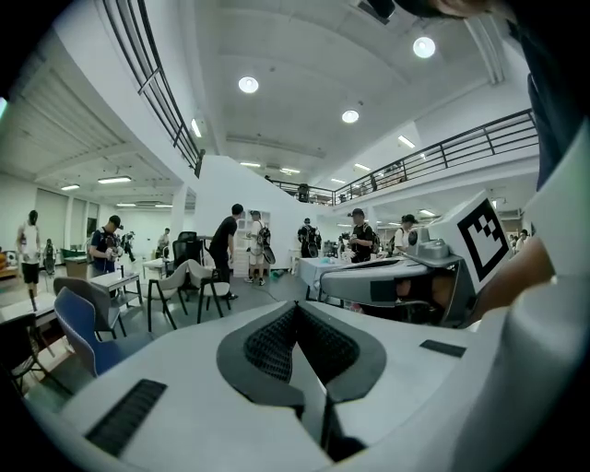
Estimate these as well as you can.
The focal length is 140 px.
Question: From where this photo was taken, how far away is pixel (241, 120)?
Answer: 16.3 feet

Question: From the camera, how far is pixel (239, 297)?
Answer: 7.9 feet

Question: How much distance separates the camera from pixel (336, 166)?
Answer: 27.5 feet

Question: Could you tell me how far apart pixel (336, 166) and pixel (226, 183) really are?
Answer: 23.2 feet

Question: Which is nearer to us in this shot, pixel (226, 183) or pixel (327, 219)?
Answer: Pixel (226, 183)

